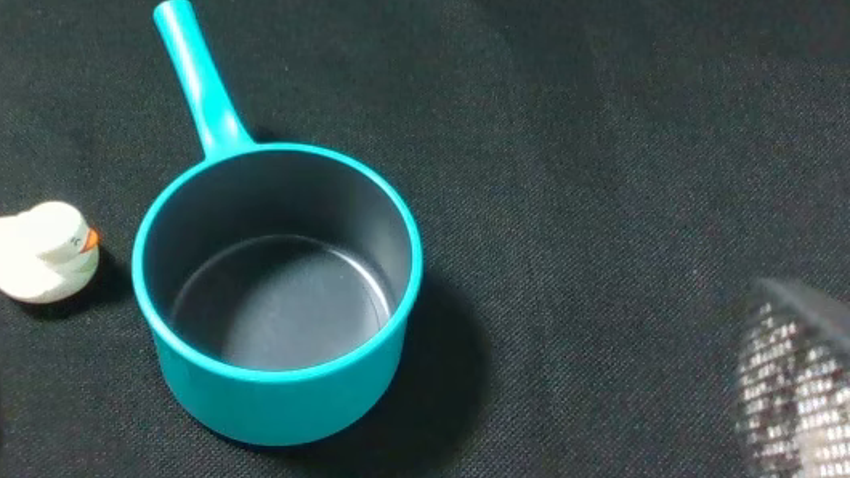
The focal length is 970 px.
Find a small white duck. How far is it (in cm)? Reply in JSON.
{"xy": [39, 252], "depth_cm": 40.8}
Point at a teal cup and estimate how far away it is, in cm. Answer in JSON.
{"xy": [278, 262], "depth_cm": 43.9}
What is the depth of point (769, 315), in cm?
10.7
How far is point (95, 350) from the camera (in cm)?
41.1
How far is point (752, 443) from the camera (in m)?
0.103
